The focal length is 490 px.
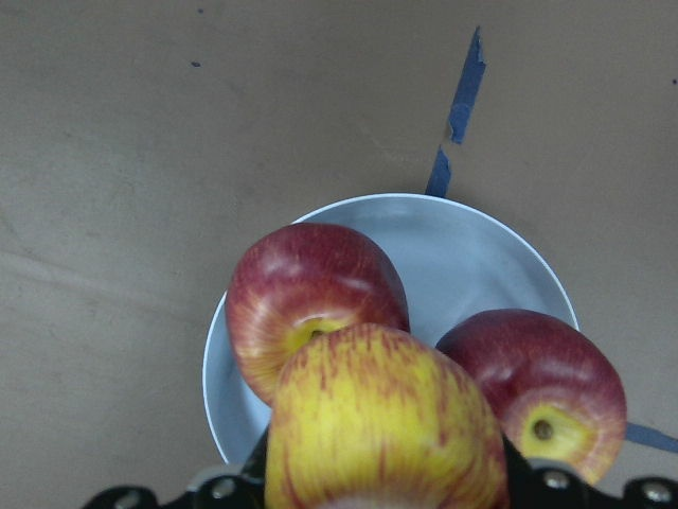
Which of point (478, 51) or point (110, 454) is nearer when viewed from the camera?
point (478, 51)

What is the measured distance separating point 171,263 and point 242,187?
0.05 meters

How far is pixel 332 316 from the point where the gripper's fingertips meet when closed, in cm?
4.3

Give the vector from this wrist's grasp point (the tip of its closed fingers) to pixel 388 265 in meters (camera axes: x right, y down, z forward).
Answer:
(0.007, -0.054, 0.033)

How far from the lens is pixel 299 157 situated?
0.24m

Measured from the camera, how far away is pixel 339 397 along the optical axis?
0.344ft

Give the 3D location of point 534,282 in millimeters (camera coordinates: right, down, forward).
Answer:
(93, 13, 235)

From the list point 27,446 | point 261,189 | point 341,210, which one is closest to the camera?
point 341,210

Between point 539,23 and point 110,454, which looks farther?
point 110,454

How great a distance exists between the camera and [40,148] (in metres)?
0.24

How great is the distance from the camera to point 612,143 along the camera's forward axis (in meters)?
0.24

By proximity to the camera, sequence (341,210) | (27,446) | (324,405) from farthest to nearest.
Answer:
(27,446)
(341,210)
(324,405)

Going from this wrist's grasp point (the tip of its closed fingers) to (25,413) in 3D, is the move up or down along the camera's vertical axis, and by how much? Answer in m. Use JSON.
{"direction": "down", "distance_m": 0.026}

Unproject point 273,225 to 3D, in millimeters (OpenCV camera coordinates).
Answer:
(-33, -15, 246)

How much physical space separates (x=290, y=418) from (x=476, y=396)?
4.4 centimetres

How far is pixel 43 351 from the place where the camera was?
10.10 inches

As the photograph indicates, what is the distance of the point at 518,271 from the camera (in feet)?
0.78

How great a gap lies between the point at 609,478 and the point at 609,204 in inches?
5.91

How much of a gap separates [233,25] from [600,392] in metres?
0.22

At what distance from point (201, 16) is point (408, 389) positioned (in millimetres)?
205

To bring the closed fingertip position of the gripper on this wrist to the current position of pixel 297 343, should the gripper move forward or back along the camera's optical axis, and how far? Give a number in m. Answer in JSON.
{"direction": "forward", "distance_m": 0.020}

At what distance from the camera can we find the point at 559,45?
0.23 meters

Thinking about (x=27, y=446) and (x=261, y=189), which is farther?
(x=27, y=446)

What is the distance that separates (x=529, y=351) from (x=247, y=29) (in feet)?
0.62

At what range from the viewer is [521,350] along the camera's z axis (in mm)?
192

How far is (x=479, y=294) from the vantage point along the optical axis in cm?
24.3

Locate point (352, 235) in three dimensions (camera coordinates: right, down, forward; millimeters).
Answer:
(5, -8, 194)
